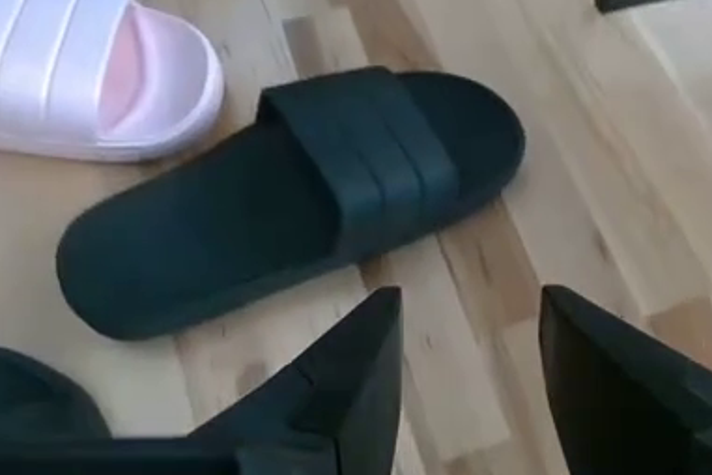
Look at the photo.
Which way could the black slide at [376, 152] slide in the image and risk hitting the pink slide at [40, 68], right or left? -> left
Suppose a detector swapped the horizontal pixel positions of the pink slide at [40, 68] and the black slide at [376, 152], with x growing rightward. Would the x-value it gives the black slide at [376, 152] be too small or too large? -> too small
